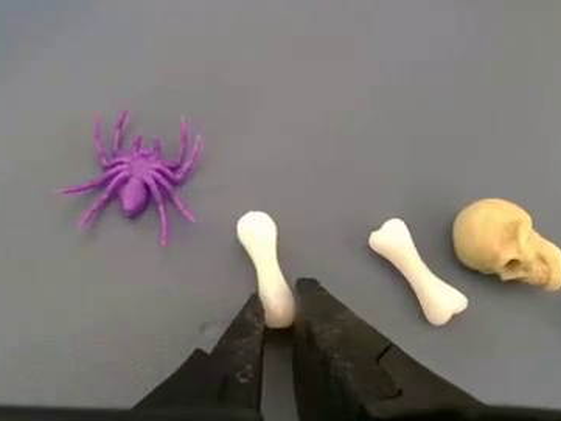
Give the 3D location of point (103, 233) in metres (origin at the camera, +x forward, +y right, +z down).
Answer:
(0.108, -0.039, 0.005)

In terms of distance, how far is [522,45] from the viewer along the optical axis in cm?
15.1

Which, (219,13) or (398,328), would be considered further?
(219,13)

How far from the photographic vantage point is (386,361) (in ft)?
0.236

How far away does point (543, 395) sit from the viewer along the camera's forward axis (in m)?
0.114

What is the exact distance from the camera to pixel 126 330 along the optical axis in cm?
10.1

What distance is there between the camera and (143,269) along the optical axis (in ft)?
0.349

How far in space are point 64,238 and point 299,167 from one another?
57mm

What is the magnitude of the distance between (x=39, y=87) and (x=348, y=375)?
10.0 centimetres

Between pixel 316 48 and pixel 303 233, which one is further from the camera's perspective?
pixel 316 48

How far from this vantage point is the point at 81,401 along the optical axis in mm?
94

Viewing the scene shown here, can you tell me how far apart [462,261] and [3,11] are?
0.130 metres

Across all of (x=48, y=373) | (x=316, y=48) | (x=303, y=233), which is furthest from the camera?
(x=316, y=48)

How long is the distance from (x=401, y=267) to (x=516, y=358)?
0.101ft

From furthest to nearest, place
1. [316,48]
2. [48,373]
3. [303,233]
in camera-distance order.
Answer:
[316,48], [303,233], [48,373]

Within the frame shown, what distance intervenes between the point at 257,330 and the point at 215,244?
3.5 cm

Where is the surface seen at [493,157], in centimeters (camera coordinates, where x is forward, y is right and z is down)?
(13.5, 5.2, -1.3)

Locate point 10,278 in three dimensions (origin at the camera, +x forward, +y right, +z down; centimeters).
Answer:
(10.0, -5.8, 1.5)

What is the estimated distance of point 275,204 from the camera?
0.388ft

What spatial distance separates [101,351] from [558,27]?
0.498ft

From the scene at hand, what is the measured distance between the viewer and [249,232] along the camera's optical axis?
4.40 inches

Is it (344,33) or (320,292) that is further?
(344,33)

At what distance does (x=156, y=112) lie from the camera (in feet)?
0.398
